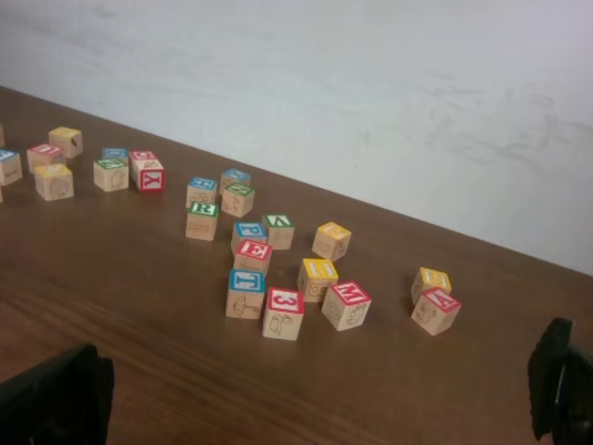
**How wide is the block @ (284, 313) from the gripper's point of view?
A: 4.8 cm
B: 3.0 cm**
B

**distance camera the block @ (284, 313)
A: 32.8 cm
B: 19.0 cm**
A

